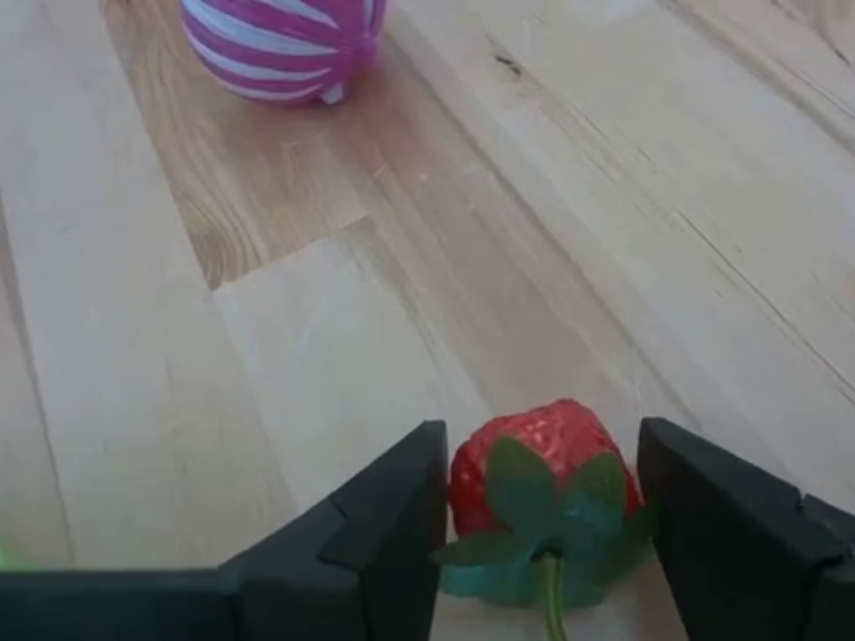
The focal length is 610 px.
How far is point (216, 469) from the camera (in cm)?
12.7
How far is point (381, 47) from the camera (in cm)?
18.6
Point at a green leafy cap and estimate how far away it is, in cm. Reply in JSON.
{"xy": [536, 487], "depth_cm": 9.3}
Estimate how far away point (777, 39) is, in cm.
17.4
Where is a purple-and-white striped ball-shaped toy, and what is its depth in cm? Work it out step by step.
Pixel: (283, 47)
Edge pixels: (196, 52), (376, 52)
Size in pixels = 376 - 196 = 180 px
Actual size ≈ 4.5 cm
Distance from the camera = focal length × actual size / size in pixels = 610 × 4.5 / 180 = 15.2 cm
